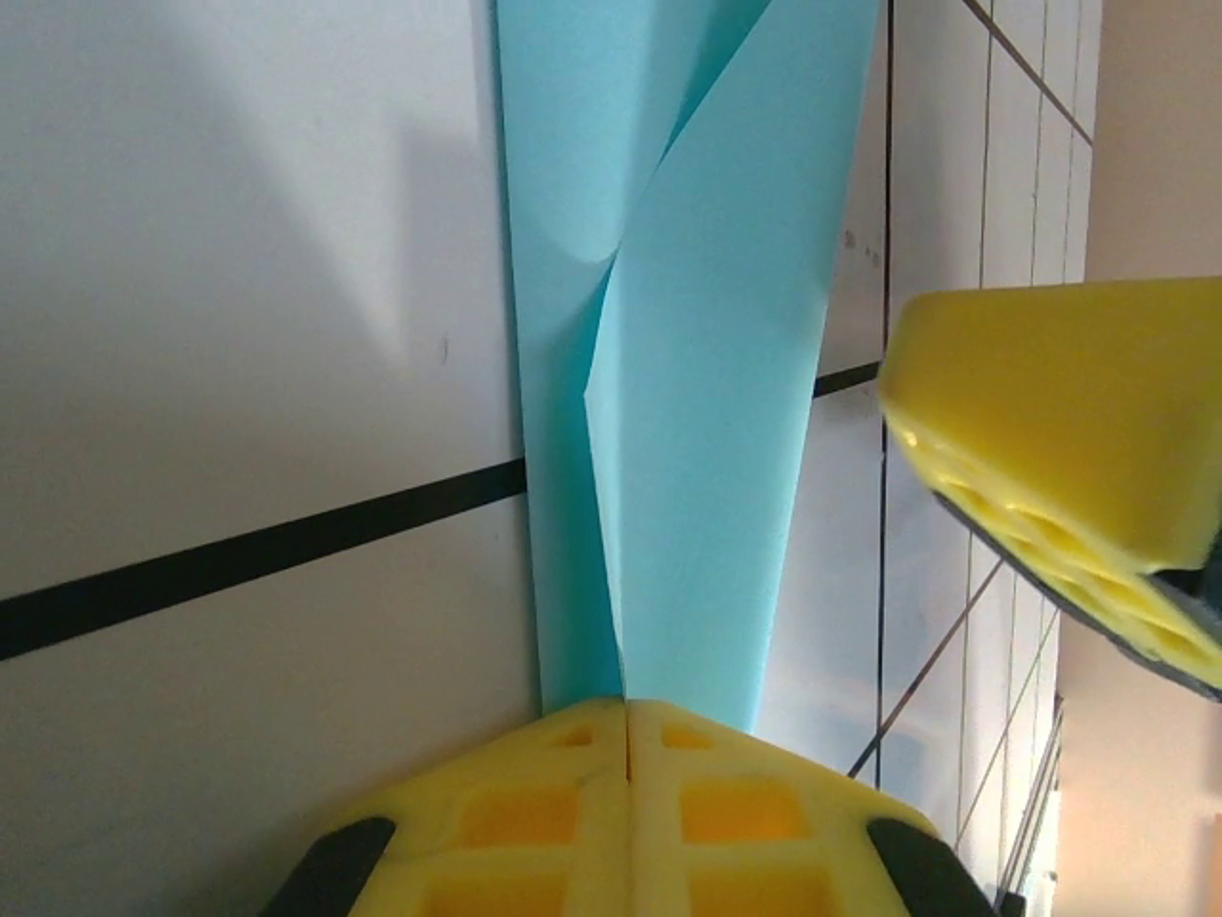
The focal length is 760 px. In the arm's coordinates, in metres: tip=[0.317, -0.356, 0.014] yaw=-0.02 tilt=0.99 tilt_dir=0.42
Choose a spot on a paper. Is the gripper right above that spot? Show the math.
Paper: at (680, 134)
Going straight down, the gripper lands at: (572, 722)
Error right in the image ≈ 0.011 m
Error up in the image ≈ 0.074 m
Image right, in the arm's axes = (cos(yaw), sin(yaw)) = (cos(-0.02), sin(-0.02)) = (1.000, -0.020)
Image up, in the arm's axes = (-sin(yaw), cos(yaw)) = (0.020, 1.000)
Move = error right × image right + error up × image up = 0.011 × (1.000, -0.020) + 0.074 × (0.020, 1.000) = (0.012, 0.074) m
Target = tip + move = (0.317, -0.356) + (0.012, 0.074) = (0.329, -0.282) m
Length of the move = √(0.012² + 0.074²) = 0.075 m
Lined up (within 0.02 m)? 0.075 ≥ 0.02, so no
